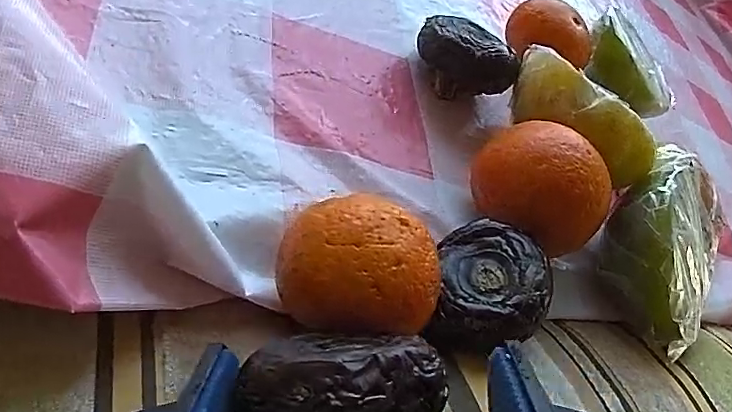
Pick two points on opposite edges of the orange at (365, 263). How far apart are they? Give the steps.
Actual size ≈ 3.8 cm
Edges: (276, 261), (439, 266)
Size in the image = √((439 - 276)² + (266 - 261)²) = 163 px
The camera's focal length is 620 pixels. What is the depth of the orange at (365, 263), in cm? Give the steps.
Depth = focal length × actual size / size in the image = 620 × 3.8 / 163 = 14.5 cm
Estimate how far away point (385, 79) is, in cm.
21.5
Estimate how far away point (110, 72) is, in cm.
15.4
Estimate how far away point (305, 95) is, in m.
0.188
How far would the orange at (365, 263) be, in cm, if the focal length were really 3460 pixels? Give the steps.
Depth = focal length × actual size / size in the image = 3460 × 3.8 / 163 = 80.7 cm
